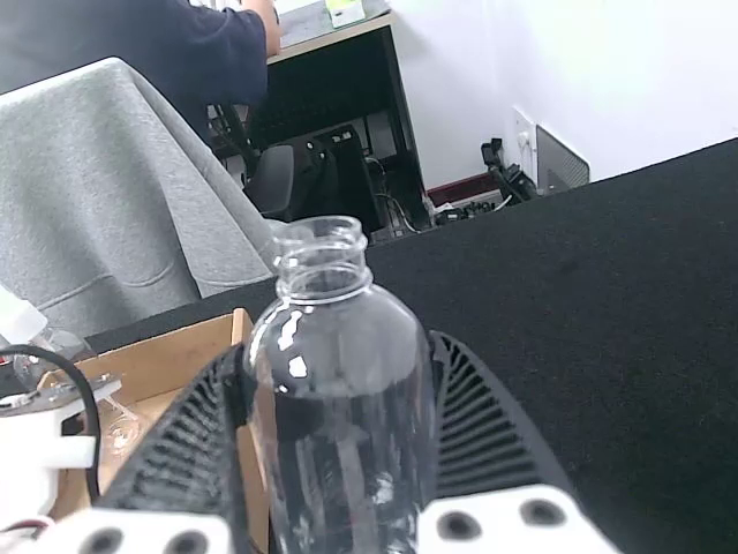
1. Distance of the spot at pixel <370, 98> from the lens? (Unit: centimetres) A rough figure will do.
Approximately 149 centimetres.
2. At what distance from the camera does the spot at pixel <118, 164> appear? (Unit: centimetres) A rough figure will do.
Estimated at 57 centimetres.
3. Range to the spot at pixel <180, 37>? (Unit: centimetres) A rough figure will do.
Its depth is about 67 centimetres.
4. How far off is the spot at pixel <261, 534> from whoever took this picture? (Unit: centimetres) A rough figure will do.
Its depth is about 26 centimetres.
